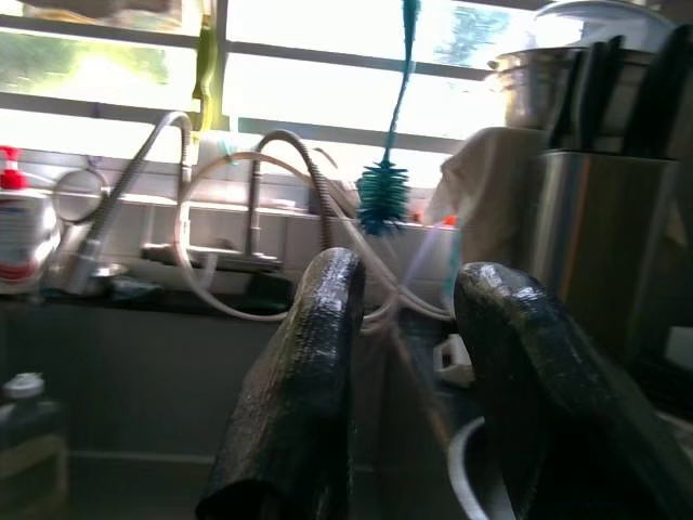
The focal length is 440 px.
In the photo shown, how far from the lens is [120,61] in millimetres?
587

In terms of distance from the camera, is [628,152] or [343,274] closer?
[343,274]

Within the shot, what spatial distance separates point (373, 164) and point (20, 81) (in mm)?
504

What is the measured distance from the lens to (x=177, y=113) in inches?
19.31

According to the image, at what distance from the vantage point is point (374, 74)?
0.611m

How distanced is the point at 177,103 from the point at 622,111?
541 millimetres

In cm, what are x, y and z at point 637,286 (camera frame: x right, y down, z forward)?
(26.7, 3.4, 39.6)

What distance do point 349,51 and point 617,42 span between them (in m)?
0.330

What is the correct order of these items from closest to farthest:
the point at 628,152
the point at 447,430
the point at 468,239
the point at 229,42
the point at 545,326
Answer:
the point at 545,326
the point at 447,430
the point at 628,152
the point at 468,239
the point at 229,42

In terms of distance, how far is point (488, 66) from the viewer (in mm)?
568

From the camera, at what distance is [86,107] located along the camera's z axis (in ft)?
1.948

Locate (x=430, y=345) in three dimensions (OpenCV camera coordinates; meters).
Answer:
(0.099, 0.114, 0.518)

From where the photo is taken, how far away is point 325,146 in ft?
2.045

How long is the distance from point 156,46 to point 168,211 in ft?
0.731

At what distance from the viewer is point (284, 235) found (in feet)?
1.995

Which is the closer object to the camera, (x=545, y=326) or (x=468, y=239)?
(x=545, y=326)

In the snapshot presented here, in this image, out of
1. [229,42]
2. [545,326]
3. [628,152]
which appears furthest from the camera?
[229,42]

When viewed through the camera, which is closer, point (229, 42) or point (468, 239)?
point (468, 239)

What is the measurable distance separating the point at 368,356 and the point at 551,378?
54.7 centimetres

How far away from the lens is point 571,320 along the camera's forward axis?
7.0cm

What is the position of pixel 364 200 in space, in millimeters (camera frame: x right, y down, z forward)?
(19, -54, 483)

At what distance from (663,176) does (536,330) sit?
1.336 feet

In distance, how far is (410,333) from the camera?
1.804 ft
